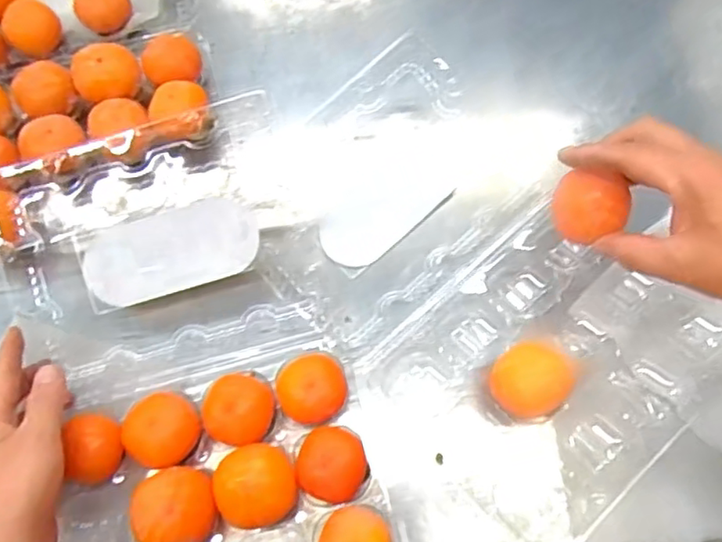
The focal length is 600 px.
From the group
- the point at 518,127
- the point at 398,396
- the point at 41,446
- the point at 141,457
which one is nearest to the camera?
the point at 41,446

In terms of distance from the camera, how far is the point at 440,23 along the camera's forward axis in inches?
22.56

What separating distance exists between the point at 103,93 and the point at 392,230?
268mm

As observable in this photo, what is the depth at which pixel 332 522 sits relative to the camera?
40.4 cm

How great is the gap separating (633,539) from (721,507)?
70mm

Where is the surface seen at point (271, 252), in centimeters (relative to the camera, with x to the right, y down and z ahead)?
(-7.4, -1.5, 49.7)

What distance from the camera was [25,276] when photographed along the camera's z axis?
1.541 ft

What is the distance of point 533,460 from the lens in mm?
469

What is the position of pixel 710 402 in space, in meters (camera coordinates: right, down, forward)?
(0.262, 0.099, 0.451)

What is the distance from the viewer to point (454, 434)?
0.469 meters

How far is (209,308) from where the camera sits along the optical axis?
20.11 inches

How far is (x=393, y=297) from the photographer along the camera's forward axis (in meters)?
0.500

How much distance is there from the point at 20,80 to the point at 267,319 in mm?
294

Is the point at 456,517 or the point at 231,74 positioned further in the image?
the point at 231,74

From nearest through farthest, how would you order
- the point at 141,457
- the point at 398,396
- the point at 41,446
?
the point at 41,446
the point at 141,457
the point at 398,396

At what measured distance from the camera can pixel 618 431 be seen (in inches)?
16.99

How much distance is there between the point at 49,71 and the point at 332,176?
0.259 m

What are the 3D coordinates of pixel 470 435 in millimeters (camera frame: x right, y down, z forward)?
(86, 128, 471)

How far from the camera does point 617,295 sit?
0.478 metres

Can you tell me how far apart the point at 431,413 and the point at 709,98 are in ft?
1.313

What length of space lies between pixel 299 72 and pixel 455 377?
32.2cm

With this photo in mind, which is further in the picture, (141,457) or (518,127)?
(518,127)
